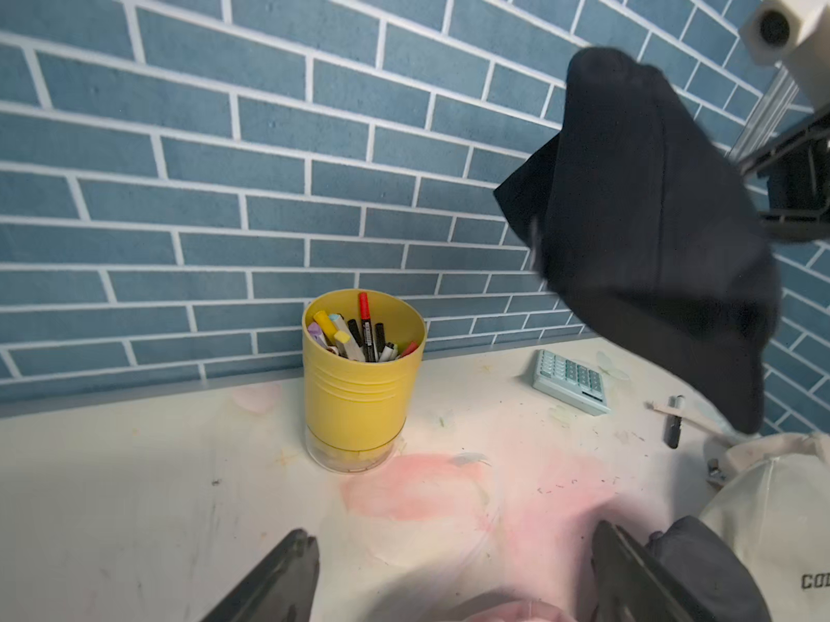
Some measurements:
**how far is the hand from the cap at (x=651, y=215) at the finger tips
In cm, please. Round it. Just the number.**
12

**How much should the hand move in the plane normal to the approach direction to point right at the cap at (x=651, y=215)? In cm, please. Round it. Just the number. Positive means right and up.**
(7, 7)

